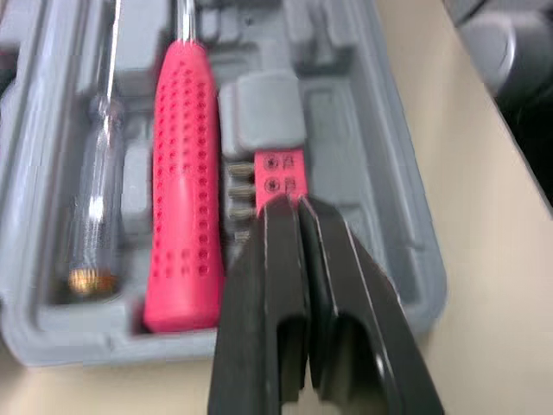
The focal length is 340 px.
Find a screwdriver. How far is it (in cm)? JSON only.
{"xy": [185, 281], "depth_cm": 8.9}
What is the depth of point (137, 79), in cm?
12.0
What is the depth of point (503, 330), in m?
0.10
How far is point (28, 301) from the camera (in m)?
0.09
